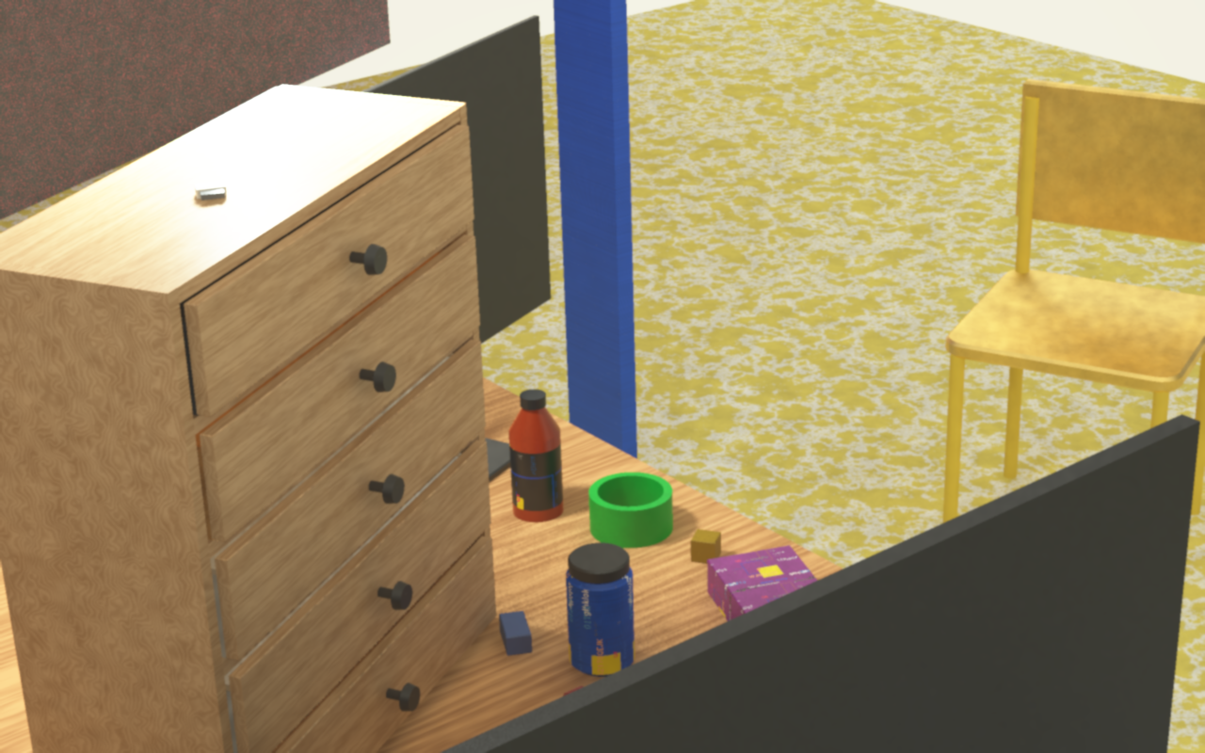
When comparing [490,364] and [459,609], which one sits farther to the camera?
[490,364]

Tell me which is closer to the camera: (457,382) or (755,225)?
(457,382)

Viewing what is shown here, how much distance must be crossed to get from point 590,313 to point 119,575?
232.9 cm

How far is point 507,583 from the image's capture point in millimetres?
2299

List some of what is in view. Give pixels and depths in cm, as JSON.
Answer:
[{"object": "jar", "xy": [600, 609], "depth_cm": 208.2}]

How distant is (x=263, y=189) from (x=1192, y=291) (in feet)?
12.808

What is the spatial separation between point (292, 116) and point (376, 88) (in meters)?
0.338

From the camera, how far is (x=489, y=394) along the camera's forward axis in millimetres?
2748

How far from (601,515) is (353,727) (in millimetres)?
512

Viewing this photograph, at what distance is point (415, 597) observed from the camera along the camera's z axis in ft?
6.622

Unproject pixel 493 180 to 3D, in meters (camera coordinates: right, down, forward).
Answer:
(-0.132, -0.239, 2.549)

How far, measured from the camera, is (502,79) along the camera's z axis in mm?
2523

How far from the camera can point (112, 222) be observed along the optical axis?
67.81 inches

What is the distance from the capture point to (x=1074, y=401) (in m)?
4.699

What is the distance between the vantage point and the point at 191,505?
165.0 cm

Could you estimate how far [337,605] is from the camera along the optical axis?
1.872 meters

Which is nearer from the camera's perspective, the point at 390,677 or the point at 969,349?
the point at 390,677

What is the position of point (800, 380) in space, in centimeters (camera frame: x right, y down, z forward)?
(45.8, 1.0, 484.1)
